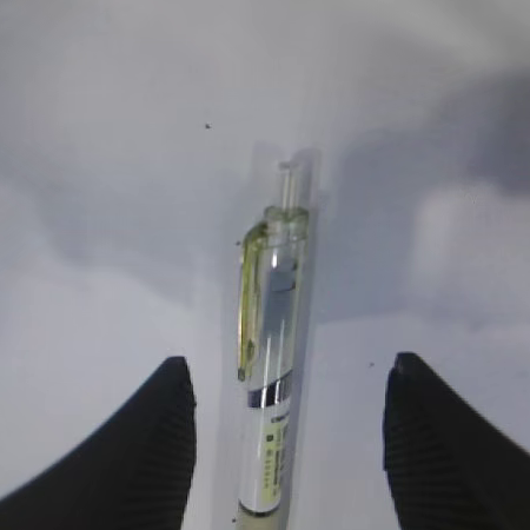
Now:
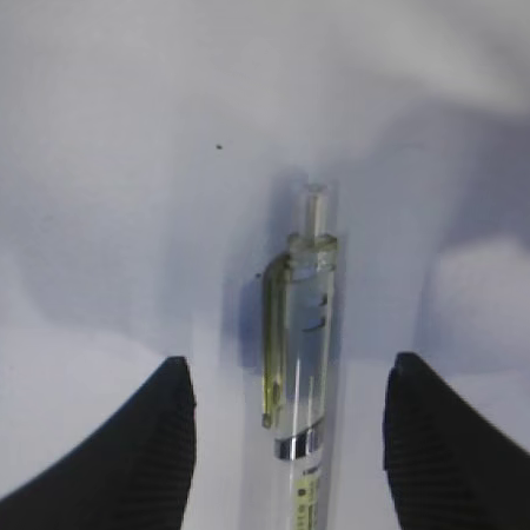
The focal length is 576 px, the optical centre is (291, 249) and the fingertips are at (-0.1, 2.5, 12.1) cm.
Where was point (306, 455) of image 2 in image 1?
[275, 404]
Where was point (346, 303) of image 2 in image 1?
[318, 265]
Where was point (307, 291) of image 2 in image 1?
[280, 257]
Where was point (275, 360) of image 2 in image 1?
[250, 320]
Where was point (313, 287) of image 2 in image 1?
[286, 254]
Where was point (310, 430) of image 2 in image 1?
[279, 381]
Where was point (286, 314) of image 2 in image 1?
[261, 277]
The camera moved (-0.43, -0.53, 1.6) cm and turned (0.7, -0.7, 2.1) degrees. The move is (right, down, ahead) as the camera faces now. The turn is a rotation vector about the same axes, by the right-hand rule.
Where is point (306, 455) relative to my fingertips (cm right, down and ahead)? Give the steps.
In image 1: (275, 404)
Lens distortion: small
Corrected for the turn = (275, 404) rotated by (-0.7, 0.7, -2.1) degrees = (288, 412)
Disparity in y = 412 - 455 = -43 px
Pixels from centre = 412 - 249 = 163 px
Depth = (focal length * move down - pixels from centre * move ahead) / disparity = (576 * (-0.53) - 163 * 1.6) / (-43) = (-305.28 - 260.8) / (-43) = -566.08 / (-43) = 13.2 cm
Right of the camera = (x - centre x) * depth / focal length = (306 - 291) * 13.2 / 576 = 0.3 cm
Down from the camera = (y - centre y) * depth / focal length = (455 - 249) * 13.2 / 576 = 4.7 cm
Offset = (right, down, depth) - fingertips = (0.3, 4.7, 13.2) - (-0.1, 2.5, 12.1) = (0.4, 2.2, 1.1) cm
Would the fingertips close on that exact spot? no
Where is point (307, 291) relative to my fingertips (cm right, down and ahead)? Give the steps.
In image 1: (280, 257)
Lens distortion: small
Corrected for the turn = (280, 257) rotated by (-0.7, 0.7, -2.1) degrees = (287, 264)
Disparity in y = 264 - 291 = -27 px
Pixels from centre = 264 - 249 = 15 px
Depth = (focal length * move down - pixels from centre * move ahead) / disparity = (576 * (-0.53) - 15 * 1.6) / (-27) = (-305.28 - 24) / (-27) = -329.28 / (-27) = 12.2 cm
Right of the camera = (x - centre x) * depth / focal length = (307 - 291) * 12.2 / 576 = 0.3 cm
Down from the camera = (y - centre y) * depth / focal length = (291 - 249) * 12.2 / 576 = 0.9 cm
Offset = (right, down, depth) - fingertips = (0.3, 0.9, 12.2) - (-0.1, 2.5, 12.1) = (0.4, -1.6, 0.1) cm
Would the fingertips close on that exact spot? maybe
